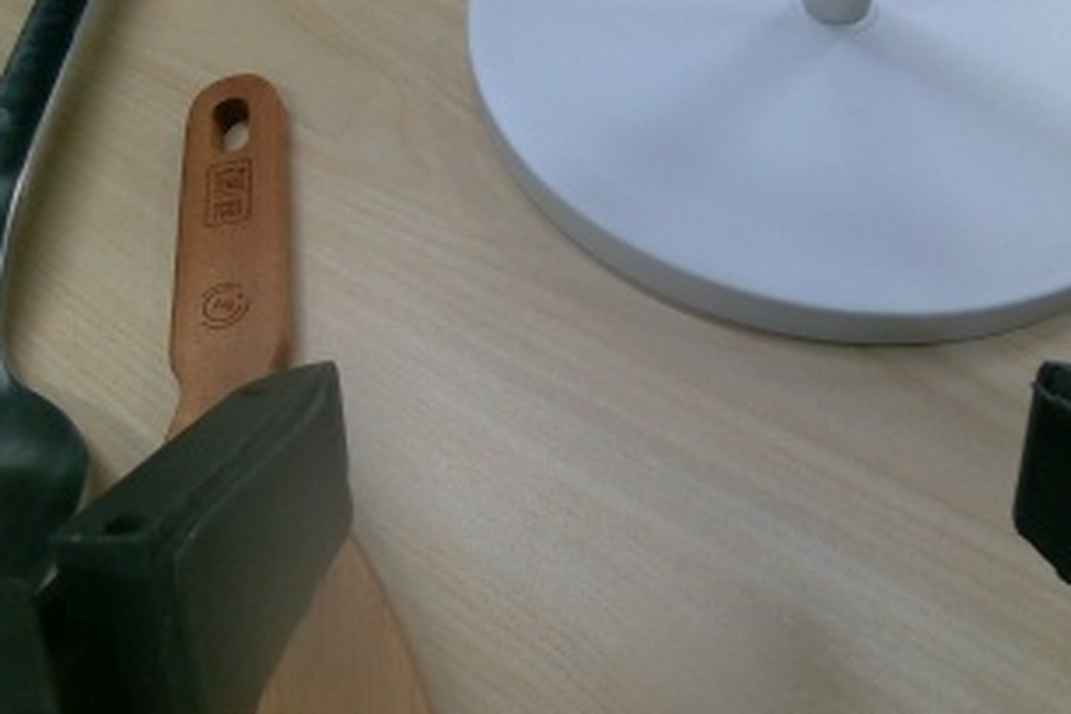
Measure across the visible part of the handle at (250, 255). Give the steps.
Real size ~ 2.6 cm
Edges: (178, 254), (290, 257)
Size in pixels = sqrt((290 - 178)**2 + (257 - 254)**2) = 112 px
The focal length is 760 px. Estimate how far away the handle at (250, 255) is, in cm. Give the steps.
Depth = focal length * real size / size in pixels = 760 * 2.6 / 112 = 17.6 cm
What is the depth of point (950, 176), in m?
0.18
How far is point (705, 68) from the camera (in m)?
0.20
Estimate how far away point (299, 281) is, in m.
0.18
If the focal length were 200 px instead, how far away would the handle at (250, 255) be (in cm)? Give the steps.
Depth = focal length * real size / size in pixels = 200 * 2.6 / 112 = 4.6 cm
